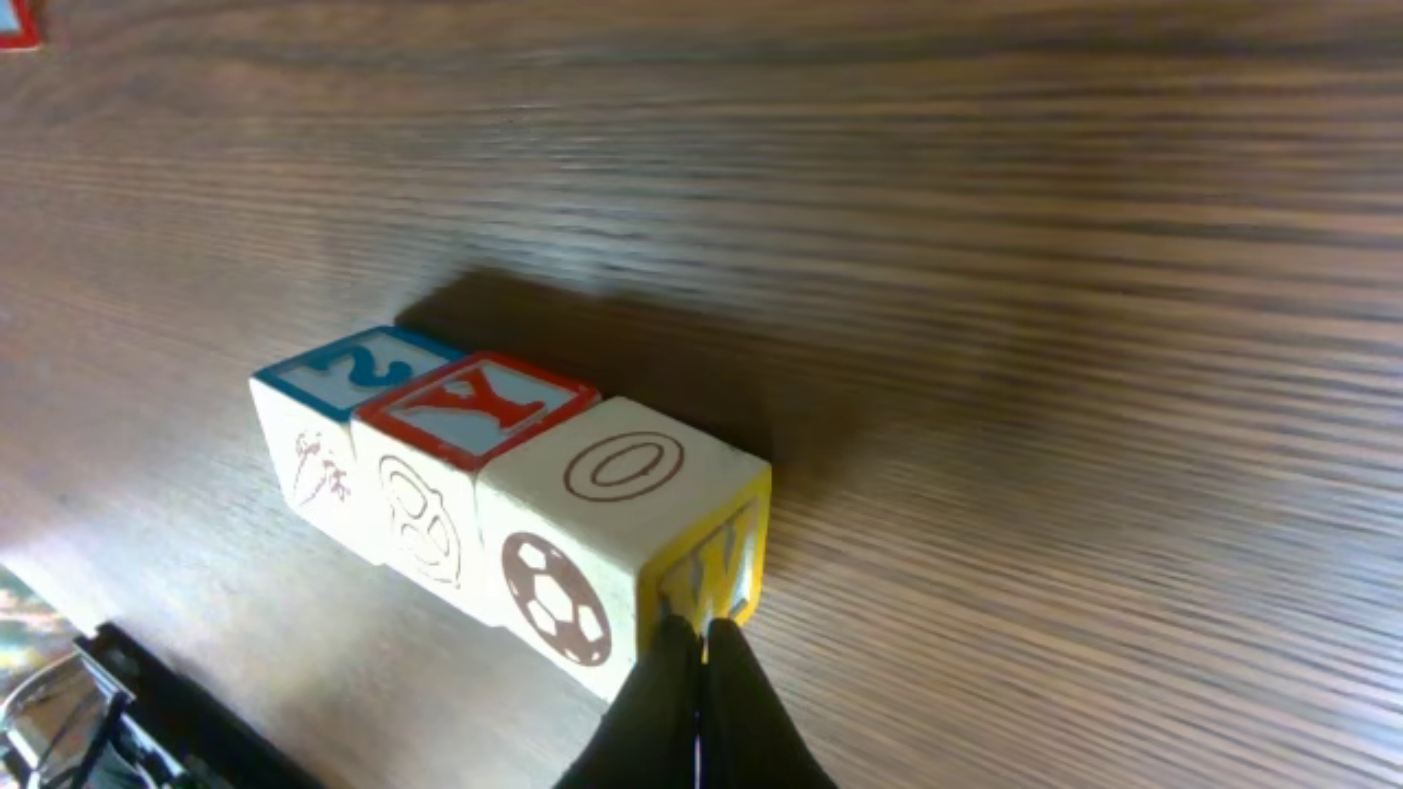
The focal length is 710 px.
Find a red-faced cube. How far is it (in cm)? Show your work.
Location: (474, 408)
Edges: (403, 570), (499, 357)
Size in the image = √((499 - 403)² + (570 - 357)²) = 234 px
True size ≈ 4.0 cm
Depth = focal length · true size / size in the image = 710 · 4.0 / 234 = 12.1 cm
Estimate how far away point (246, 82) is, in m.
0.146
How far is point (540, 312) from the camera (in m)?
0.123
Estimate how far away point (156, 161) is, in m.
0.181
